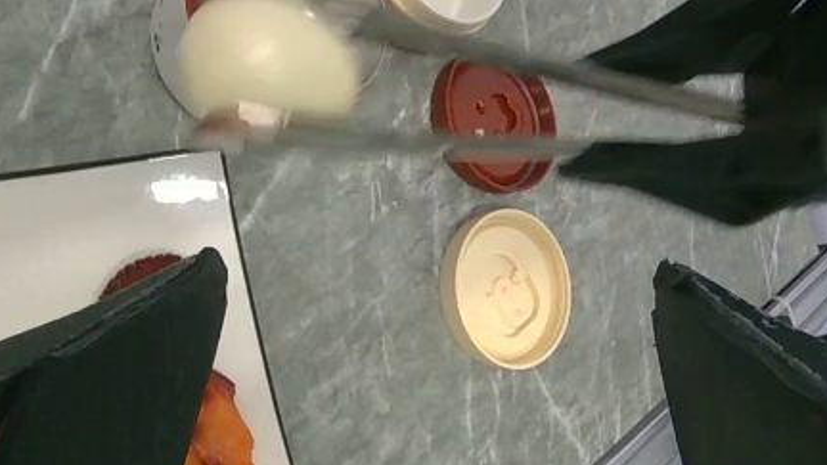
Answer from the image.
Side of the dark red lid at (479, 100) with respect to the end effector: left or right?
Right, no doubt.
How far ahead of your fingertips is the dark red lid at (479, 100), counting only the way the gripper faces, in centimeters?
Around 33.5 centimeters forward.
